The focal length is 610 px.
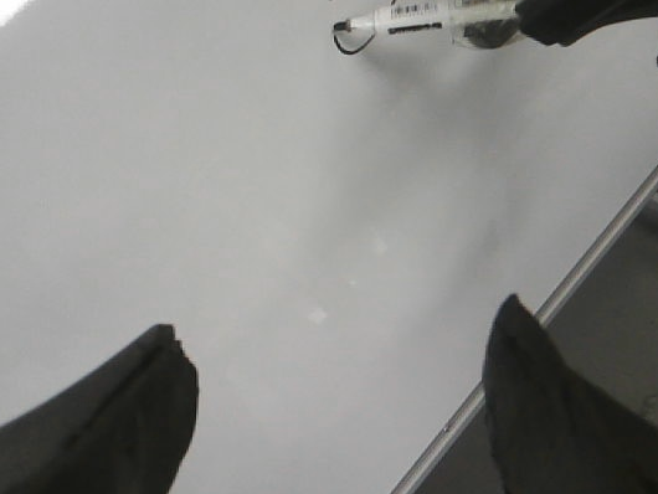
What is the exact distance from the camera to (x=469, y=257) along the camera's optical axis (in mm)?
427

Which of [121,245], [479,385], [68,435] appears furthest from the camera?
[479,385]

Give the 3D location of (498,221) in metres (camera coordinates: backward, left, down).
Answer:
(-0.432, -0.121, -0.018)

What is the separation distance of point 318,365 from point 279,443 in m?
0.053

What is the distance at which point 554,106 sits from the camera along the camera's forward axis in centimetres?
43.1

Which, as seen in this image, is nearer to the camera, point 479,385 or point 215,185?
point 215,185

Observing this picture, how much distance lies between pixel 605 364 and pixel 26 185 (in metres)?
1.092

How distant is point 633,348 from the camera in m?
1.130

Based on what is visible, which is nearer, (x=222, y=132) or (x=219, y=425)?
(x=222, y=132)

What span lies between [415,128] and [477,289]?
13.3 centimetres

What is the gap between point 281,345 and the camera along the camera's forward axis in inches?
14.46

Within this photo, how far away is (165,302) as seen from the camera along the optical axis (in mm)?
325

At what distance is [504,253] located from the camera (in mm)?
443

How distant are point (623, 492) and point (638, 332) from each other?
3.961 ft

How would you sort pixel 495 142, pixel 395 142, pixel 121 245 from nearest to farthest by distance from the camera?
pixel 121 245 < pixel 395 142 < pixel 495 142

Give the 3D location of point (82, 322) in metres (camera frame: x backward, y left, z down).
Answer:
(-0.305, 0.121, 0.037)

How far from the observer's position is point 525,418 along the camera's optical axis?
0.322 ft

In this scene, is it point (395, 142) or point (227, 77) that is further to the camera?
point (395, 142)

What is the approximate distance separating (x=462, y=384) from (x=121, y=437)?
1.302 feet

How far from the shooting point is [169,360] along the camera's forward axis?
0.344 ft

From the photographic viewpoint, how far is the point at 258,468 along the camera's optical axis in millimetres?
380

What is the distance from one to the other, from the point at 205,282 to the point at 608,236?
33.7 cm

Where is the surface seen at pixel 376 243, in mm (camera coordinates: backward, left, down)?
(-384, -30, -2)
